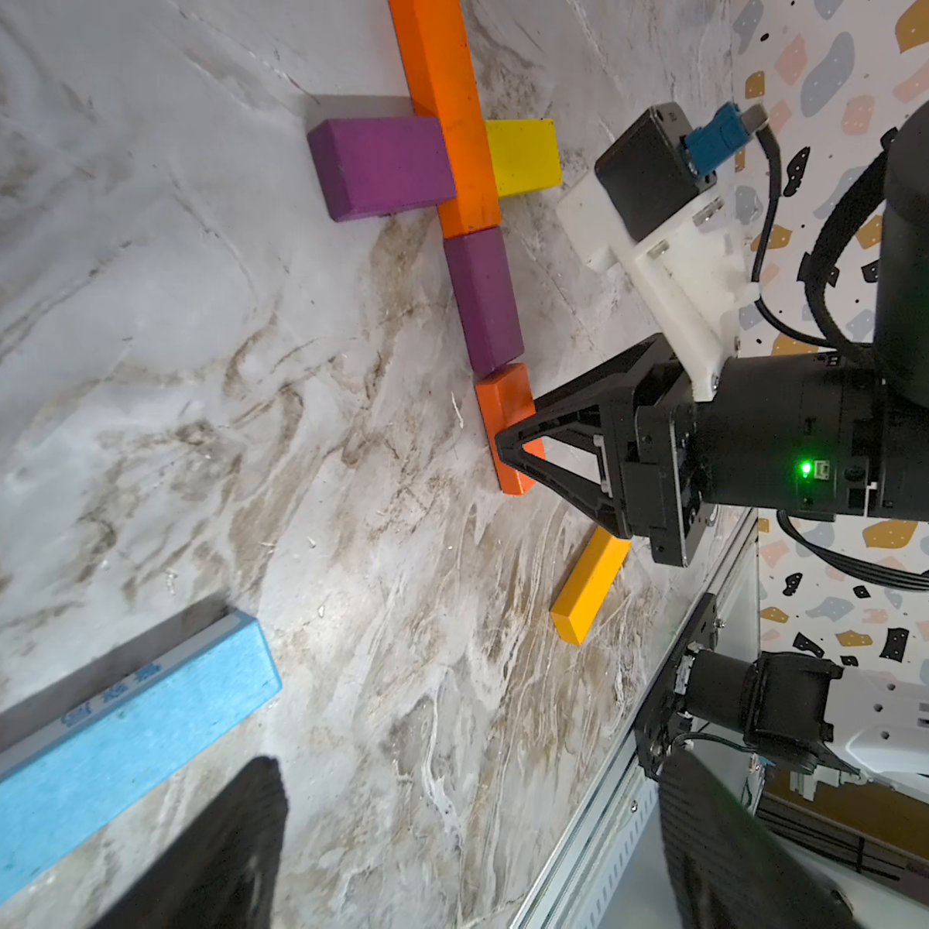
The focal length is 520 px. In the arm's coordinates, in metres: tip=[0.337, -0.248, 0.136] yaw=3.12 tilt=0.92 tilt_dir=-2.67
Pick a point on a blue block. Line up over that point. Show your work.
Blue block: pixel (101, 746)
Where the gripper would land: (207, 629)
Gap right in the picture ≈ -0.032 m
Gap up in the picture ≈ -0.022 m
Picture right, in the arm's axes = (cos(yaw), sin(yaw)) = (cos(3.12), sin(3.12)) = (-1.000, 0.022)
Picture up, in the arm's axes = (-sin(yaw), cos(yaw)) = (-0.022, -1.000)
Move = gap right × picture right + gap up × picture up = -0.032 × (-1.000, 0.022) + (-0.022) × (-0.022, -1.000) = (0.032, 0.021) m
New position = tip + move = (0.337, -0.248) + (0.032, 0.021) = (0.369, -0.227) m
Length of the move = √(0.032² + 0.021²) = 0.038 m
Lined up to begin with (within 0.02 m)? 0.038 ≥ 0.02, so no
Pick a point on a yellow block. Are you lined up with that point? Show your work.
Yellow block: pixel (525, 155)
Where the gripper would land: (207, 629)
Gap right in the picture ≈ 0.157 m
Gap up in the picture ≈ 0.188 m
Picture right, in the arm's axes = (cos(yaw), sin(yaw)) = (cos(3.12), sin(3.12)) = (-1.000, 0.022)
Picture up, in the arm's axes = (-sin(yaw), cos(yaw)) = (-0.022, -1.000)
Move = gap right × picture right + gap up × picture up = 0.157 × (-1.000, 0.022) + 0.188 × (-0.022, -1.000) = (-0.161, -0.185) m
New position = tip + move = (0.337, -0.248) + (-0.161, -0.185) = (0.176, -0.433) m
Length of the move = √((-0.161)² + (-0.185)²) = 0.245 m
Lined up (within 0.02 m)? 0.245 ≥ 0.02, so no
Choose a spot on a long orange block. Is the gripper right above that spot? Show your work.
Long orange block: pixel (446, 113)
Where the gripper would land: (207, 629)
Gap right in the picture ≈ 0.101 m
Gap up in the picture ≈ 0.185 m
Picture right, in the arm's axes = (cos(yaw), sin(yaw)) = (cos(3.12), sin(3.12)) = (-1.000, 0.022)
Picture up, in the arm's axes = (-sin(yaw), cos(yaw)) = (-0.022, -1.000)
Move = gap right × picture right + gap up × picture up = 0.101 × (-1.000, 0.022) + 0.185 × (-0.022, -1.000) = (-0.105, -0.183) m
New position = tip + move = (0.337, -0.248) + (-0.105, -0.183) = (0.232, -0.431) m
Length of the move = √((-0.105)² + (-0.183)²) = 0.211 m
Lined up (within 0.02 m)? 0.211 ≥ 0.02, so no
